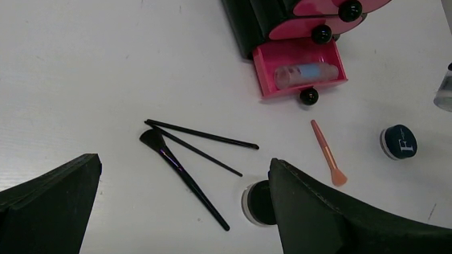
How far are the fingers' ends from the black ball knob located at (351, 9)? Give it in centimeters. Answer in JSON.

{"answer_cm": 38.8}

